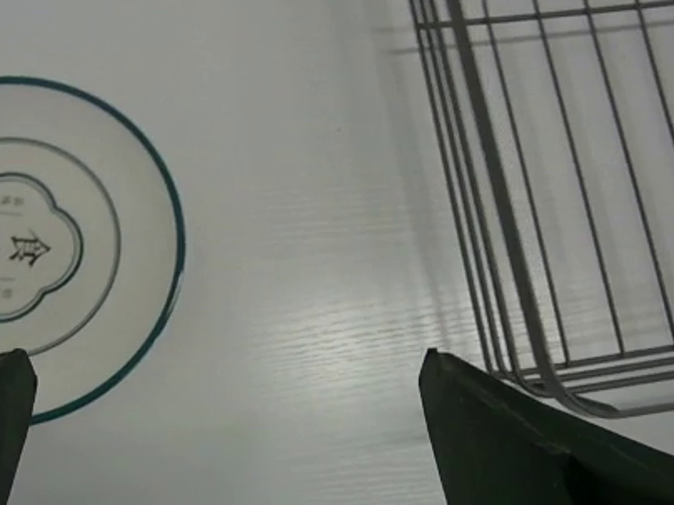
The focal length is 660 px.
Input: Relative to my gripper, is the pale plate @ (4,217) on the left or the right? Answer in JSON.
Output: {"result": "left"}
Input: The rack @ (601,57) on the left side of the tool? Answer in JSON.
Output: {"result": false}
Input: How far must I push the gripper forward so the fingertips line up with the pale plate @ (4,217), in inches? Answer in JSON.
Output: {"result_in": 6.6}
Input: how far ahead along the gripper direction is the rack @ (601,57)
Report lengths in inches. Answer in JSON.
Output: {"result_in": 10.5}
